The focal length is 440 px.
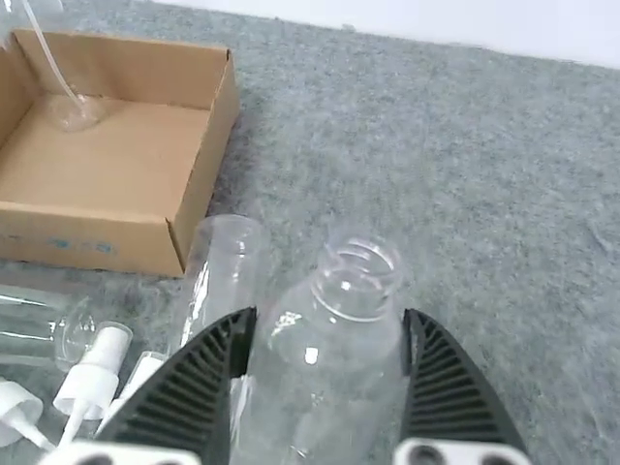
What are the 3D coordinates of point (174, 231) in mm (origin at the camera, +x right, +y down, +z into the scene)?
(-59, 0, 198)

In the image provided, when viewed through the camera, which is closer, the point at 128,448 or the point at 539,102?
the point at 128,448

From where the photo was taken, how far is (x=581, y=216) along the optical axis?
262 mm

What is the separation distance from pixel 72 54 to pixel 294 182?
0.159 m

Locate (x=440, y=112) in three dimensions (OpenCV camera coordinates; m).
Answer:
(0.094, -0.083, 0.310)

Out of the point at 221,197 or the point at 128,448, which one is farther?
the point at 221,197

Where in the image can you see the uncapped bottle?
(349, 281)

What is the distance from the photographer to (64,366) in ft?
0.678

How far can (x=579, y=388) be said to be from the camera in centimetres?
21.2

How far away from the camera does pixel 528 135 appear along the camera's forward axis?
297 mm

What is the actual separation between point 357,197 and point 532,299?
11.2 centimetres

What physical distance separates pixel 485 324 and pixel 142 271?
0.181 metres

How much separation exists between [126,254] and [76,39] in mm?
145

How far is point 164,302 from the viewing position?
0.748 ft

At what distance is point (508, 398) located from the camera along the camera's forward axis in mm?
211

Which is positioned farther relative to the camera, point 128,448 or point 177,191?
point 177,191

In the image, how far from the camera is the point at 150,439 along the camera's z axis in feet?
0.258

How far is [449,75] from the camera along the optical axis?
330 millimetres
